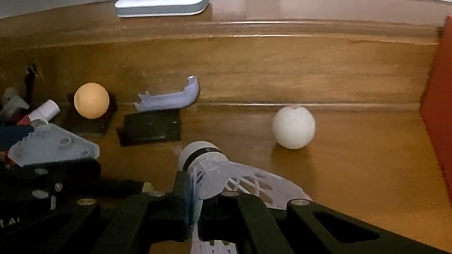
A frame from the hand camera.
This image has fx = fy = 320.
- Wider than 8 centimeters? I mean the orange ball.
(A) No (B) Yes
- A
- Find the depth of the orange ball.
(A) 70.5 centimeters (B) 15.8 centimeters (C) 33.4 centimeters (D) 7.5 centimeters
- C
